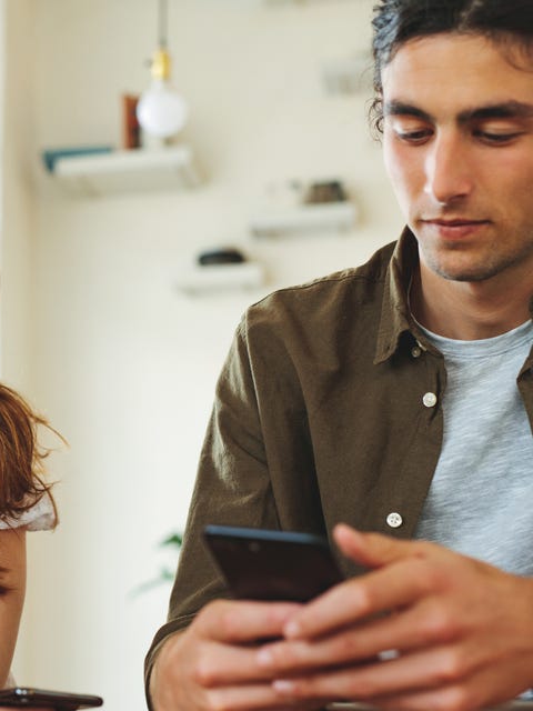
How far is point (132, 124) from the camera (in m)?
4.17
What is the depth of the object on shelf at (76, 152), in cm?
421.9
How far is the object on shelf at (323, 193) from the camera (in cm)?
394.7
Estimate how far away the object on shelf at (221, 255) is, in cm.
399.6
